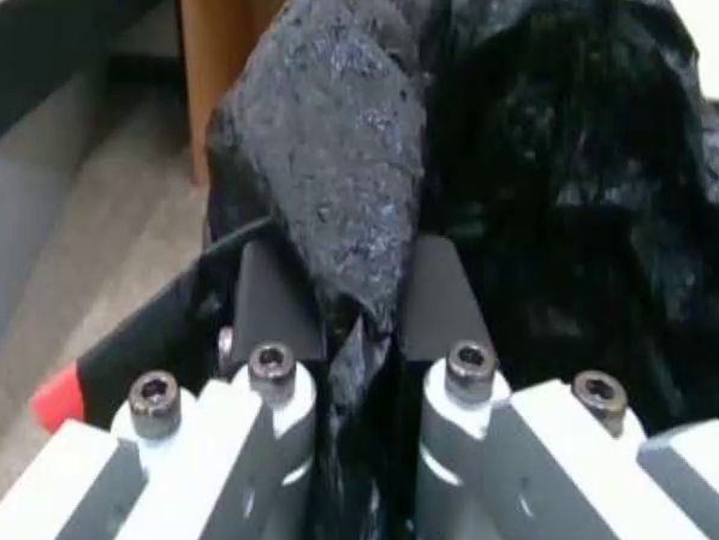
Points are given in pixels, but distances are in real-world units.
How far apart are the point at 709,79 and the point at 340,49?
114.8 centimetres

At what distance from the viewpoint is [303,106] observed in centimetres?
13.5

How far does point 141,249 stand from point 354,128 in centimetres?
72.8

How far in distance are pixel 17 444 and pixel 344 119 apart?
570mm

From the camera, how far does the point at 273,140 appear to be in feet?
0.431

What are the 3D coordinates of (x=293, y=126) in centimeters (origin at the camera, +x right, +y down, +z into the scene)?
(-1.5, -2.4, 13.2)

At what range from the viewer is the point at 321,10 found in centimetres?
14.6

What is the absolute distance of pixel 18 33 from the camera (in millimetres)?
569

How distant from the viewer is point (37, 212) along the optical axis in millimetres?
744

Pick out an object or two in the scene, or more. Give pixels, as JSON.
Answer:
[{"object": "crinkly black bag", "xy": [538, 130]}]

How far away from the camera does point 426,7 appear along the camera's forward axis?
158mm

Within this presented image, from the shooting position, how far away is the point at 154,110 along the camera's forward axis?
3.595 feet

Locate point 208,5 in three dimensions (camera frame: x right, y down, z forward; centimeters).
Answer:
(-23.1, -30.2, 86.2)

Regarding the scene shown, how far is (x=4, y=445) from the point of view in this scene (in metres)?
0.559
